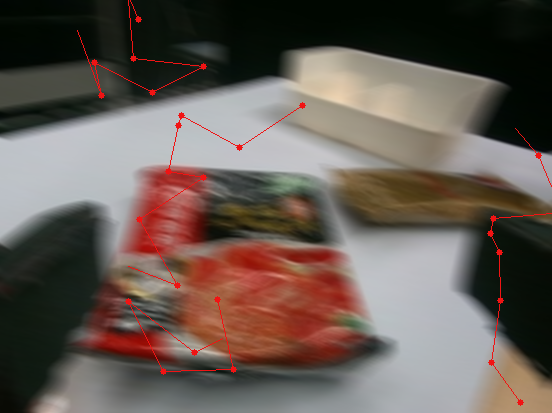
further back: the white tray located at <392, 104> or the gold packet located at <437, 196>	The white tray
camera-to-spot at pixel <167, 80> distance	2526 millimeters
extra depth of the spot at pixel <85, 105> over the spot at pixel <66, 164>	1788 millimeters
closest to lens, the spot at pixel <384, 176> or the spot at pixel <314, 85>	The spot at pixel <384, 176>
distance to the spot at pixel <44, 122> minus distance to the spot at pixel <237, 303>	1719 millimeters
